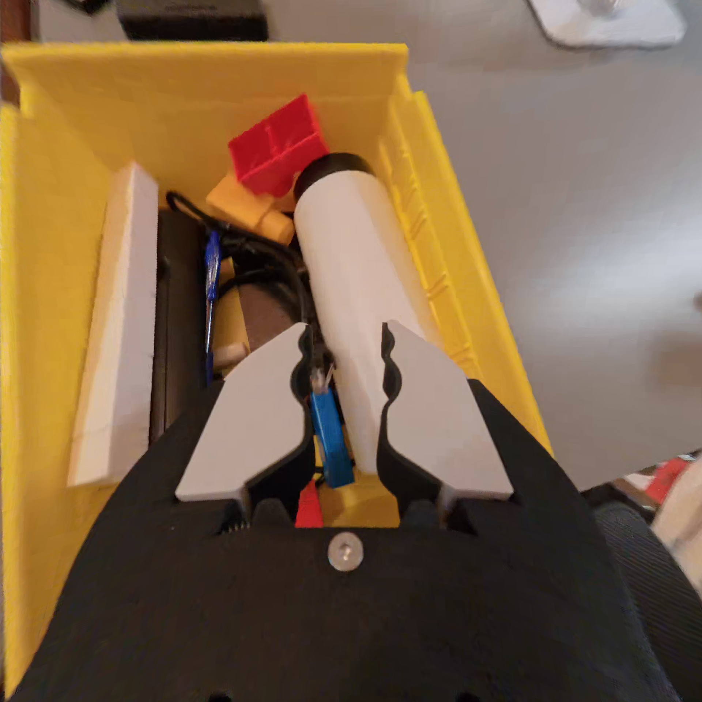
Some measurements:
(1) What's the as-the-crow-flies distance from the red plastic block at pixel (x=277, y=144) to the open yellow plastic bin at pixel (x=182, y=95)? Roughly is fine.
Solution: Approximately 6 centimetres.
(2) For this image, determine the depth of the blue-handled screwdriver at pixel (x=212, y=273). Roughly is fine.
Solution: 20 centimetres from the camera.
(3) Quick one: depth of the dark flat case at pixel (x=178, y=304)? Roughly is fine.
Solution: Depth: 18 centimetres.
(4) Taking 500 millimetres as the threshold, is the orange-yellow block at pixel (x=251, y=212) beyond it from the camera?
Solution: No.
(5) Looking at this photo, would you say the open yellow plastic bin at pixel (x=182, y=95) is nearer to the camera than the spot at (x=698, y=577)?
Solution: Yes.
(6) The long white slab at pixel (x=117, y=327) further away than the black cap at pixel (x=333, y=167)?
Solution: No.
